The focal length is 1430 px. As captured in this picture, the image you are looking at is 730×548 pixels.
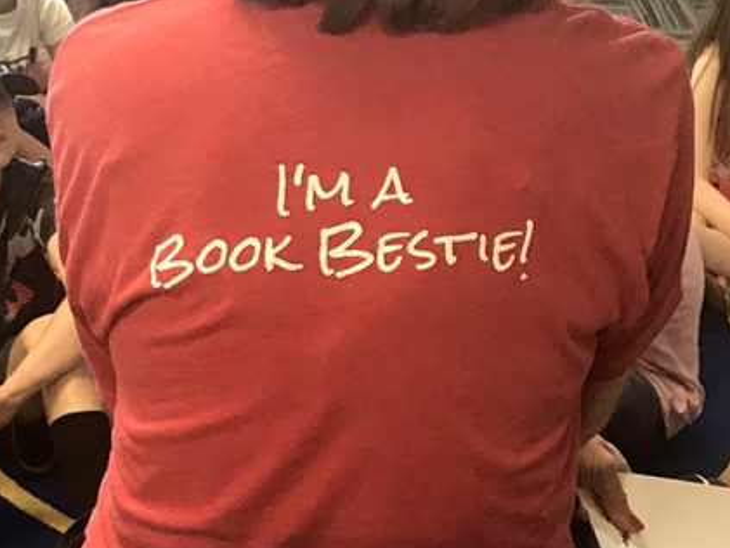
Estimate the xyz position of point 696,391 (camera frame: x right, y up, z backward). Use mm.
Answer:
(511, -181, -2262)

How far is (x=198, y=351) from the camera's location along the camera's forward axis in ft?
3.21

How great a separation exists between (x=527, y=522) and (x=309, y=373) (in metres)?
0.22

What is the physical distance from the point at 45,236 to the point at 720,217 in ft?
4.09

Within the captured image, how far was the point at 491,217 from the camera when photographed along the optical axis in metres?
0.95

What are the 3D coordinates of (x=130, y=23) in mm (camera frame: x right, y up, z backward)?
(-166, 178, -1003)

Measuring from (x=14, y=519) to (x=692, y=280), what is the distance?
1.06 m

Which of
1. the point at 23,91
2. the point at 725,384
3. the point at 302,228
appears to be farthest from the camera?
the point at 725,384

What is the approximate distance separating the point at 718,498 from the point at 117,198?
39.1 inches

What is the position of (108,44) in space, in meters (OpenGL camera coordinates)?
(-0.18, 0.16, -1.00)

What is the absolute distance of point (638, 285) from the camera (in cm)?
106

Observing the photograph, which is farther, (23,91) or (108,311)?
(23,91)

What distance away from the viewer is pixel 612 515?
1.59 meters

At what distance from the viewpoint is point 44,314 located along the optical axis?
212 centimetres

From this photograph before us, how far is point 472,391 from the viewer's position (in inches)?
38.4

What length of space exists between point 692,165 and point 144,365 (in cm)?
43

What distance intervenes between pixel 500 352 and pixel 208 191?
0.22 m

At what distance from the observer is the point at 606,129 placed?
99cm

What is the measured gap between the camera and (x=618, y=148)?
1.00 metres

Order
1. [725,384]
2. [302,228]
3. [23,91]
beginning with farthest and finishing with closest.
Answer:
[725,384]
[23,91]
[302,228]

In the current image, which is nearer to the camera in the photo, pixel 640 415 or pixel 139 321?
pixel 139 321

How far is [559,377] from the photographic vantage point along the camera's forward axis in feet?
3.35

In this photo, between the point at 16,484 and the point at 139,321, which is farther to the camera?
the point at 16,484
